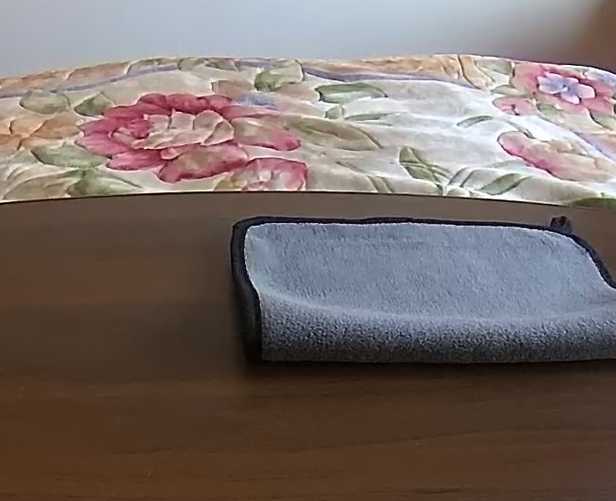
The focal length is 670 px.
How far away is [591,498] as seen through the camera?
12.06 inches

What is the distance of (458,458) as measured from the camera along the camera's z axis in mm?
325

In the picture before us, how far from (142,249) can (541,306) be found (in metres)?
0.29

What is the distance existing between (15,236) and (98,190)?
12.0cm

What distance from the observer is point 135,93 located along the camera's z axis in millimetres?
883

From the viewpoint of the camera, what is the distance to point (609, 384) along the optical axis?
0.39m

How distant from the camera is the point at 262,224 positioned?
1.673 feet

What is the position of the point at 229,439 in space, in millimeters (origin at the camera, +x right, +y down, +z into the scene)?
(-39, 94, 325)

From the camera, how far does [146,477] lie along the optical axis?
0.974ft

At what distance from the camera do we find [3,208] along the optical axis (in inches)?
21.82

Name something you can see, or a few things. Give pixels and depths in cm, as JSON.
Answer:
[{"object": "dark wooden board", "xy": [198, 496], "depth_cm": 29.1}, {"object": "grey towel", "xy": [451, 292], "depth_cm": 44.8}]

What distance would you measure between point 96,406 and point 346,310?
0.514ft

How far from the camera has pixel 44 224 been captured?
1.730 ft

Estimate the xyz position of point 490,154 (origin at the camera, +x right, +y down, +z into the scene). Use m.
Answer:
(0.211, -0.116, 0.760)

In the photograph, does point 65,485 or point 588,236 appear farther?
point 588,236

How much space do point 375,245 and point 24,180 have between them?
1.210 feet

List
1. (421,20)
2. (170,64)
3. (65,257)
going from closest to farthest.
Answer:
(65,257)
(170,64)
(421,20)

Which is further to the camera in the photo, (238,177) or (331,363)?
(238,177)
